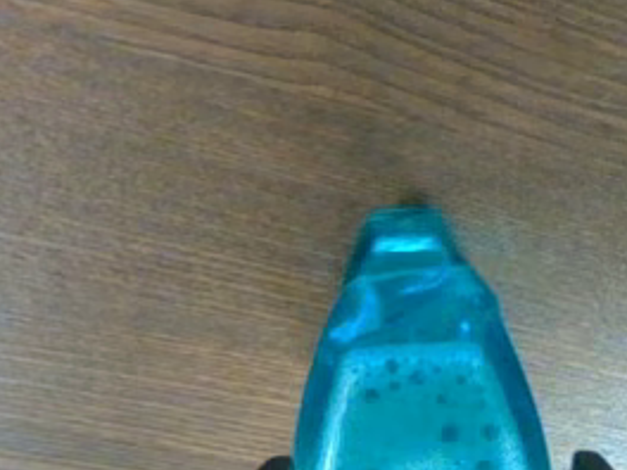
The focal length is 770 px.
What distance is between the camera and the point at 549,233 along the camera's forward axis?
233 millimetres

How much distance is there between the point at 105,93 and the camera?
235 mm

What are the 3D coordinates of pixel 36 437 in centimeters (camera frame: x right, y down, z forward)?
(-8.1, 6.1, 24.9)

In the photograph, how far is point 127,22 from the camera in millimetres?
232

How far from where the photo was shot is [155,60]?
0.233 m

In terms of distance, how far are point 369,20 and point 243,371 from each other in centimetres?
11.3

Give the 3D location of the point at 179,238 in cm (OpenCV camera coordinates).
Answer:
(-3.8, 0.1, 23.9)

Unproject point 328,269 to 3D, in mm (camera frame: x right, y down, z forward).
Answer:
(6, 10, 238)

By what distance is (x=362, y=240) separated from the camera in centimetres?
22.6

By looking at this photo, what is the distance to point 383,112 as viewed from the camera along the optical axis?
0.758 feet

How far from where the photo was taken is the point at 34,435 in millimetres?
249

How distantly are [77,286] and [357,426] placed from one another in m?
0.153

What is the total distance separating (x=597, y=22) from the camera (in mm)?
224

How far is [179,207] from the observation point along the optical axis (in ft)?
0.781

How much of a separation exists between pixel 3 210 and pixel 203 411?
0.272 ft

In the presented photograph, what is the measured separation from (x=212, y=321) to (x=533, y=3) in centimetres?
13.7

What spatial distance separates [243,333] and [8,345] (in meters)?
0.068

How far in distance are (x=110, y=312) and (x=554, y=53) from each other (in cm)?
15.5
